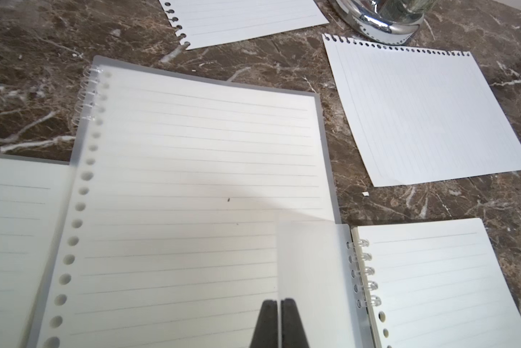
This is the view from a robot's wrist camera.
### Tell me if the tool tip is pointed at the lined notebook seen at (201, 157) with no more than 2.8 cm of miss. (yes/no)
No.

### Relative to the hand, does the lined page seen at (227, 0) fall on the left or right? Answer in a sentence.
To reach the lined page seen at (227, 0), the hand has to go left.

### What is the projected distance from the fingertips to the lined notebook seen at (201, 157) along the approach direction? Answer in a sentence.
In the pointing direction, the distance still to close between the jaws and the lined notebook seen at (201, 157) is 106 mm.

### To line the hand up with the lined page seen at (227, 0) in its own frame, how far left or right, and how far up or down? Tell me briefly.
It's 52 mm left and 126 mm up.

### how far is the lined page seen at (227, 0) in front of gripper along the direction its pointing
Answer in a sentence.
Counting only the direction the gripper points, the lined page seen at (227, 0) is ahead of the jaw tips by 248 mm.

